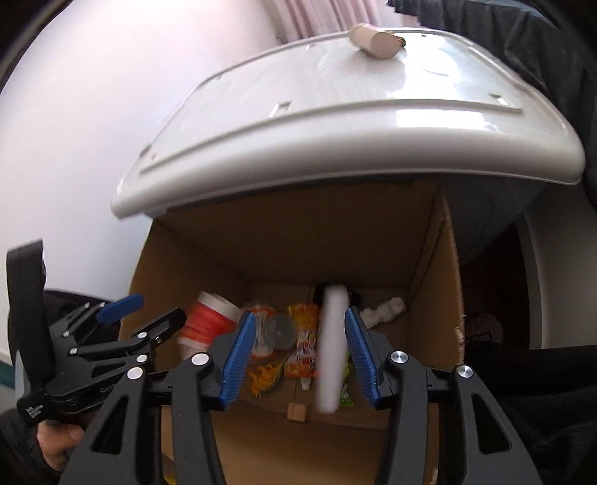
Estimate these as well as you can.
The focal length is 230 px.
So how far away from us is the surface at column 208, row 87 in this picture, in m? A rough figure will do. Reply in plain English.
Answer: The z-distance from the camera to the surface at column 208, row 87 is 0.37 metres.
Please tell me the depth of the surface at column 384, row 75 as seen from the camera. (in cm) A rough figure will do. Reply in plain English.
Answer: The distance from the camera to the surface at column 384, row 75 is 18 centimetres.
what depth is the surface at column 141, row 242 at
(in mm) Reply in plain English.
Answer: The surface at column 141, row 242 appears at a camera distance of 601 millimetres.
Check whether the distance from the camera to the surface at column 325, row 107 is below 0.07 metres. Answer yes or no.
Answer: No.
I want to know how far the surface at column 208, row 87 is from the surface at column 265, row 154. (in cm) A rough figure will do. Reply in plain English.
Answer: Taking depth into account, the surface at column 208, row 87 and the surface at column 265, row 154 are 41 centimetres apart.
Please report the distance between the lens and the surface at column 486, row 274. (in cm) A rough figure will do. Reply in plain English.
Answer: From the lens, the surface at column 486, row 274 is about 35 centimetres away.
